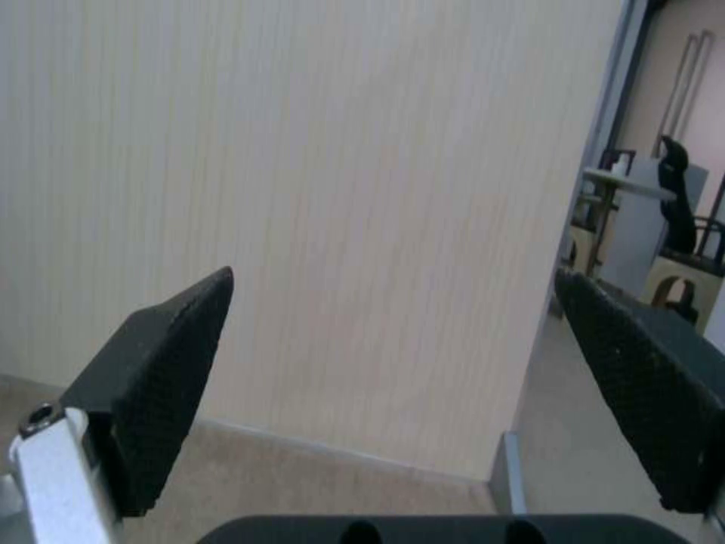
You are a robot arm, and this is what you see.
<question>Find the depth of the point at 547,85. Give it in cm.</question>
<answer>Close to 63.4 cm.</answer>
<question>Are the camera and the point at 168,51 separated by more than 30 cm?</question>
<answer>yes</answer>
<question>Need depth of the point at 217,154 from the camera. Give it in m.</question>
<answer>It's roughly 0.642 m from the lens.</answer>
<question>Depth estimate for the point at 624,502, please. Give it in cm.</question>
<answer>Estimated at 95.5 cm.</answer>
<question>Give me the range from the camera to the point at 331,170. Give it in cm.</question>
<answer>About 65.7 cm.</answer>
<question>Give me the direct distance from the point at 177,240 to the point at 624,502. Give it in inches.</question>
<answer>That's roughly 45.9 in.</answer>
